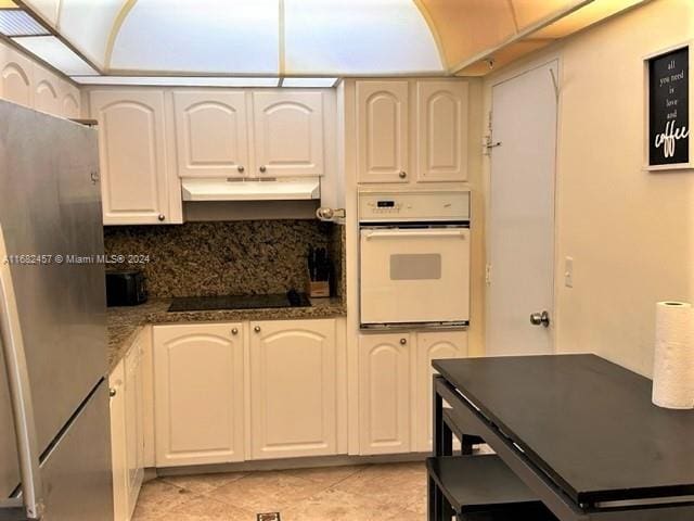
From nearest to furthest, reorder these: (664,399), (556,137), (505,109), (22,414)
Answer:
(22,414)
(664,399)
(556,137)
(505,109)

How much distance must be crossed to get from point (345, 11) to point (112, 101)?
51.0 inches

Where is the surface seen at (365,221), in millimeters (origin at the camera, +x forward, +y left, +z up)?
(3533, -98, 198)

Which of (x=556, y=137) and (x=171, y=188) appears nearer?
(x=556, y=137)

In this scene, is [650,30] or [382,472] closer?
[650,30]

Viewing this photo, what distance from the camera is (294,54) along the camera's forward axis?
3445mm

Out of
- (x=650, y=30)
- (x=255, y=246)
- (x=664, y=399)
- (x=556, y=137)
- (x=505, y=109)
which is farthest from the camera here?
(x=255, y=246)

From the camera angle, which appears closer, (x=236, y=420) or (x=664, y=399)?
(x=664, y=399)

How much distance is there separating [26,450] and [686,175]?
1776 millimetres

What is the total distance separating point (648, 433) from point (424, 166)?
7.23 ft

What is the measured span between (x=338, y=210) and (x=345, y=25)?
928mm

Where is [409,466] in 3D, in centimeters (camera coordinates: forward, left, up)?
(377, -34, -113)

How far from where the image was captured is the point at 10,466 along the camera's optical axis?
123 cm

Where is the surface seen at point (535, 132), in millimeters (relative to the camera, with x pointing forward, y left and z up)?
(2908, -797, 540)

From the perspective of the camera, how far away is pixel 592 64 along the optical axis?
2449 millimetres

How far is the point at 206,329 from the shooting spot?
139 inches

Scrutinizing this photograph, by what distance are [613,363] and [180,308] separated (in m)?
2.24

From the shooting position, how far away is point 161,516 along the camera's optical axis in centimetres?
322

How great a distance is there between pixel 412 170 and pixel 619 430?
2.16m

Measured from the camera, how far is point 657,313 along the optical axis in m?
1.76

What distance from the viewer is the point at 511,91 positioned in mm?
3186

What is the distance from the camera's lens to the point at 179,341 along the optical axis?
3.53 metres

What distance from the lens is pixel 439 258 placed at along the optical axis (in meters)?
3.58
